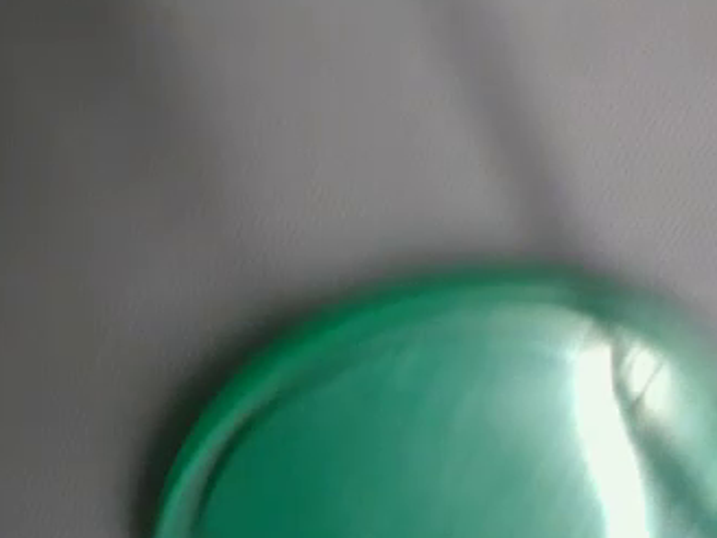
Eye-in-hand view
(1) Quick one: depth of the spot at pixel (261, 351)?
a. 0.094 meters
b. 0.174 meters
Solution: b. 0.174 meters
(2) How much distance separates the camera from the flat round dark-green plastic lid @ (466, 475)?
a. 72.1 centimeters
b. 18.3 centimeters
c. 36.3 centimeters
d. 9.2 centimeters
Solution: b. 18.3 centimeters
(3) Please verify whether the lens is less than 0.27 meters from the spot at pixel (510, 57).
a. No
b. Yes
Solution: b. Yes
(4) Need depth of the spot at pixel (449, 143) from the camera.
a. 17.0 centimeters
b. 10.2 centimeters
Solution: a. 17.0 centimeters
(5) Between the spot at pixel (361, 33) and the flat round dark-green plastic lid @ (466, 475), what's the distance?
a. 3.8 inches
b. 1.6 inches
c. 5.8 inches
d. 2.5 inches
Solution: d. 2.5 inches
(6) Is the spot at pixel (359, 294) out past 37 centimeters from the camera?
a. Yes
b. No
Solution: b. No
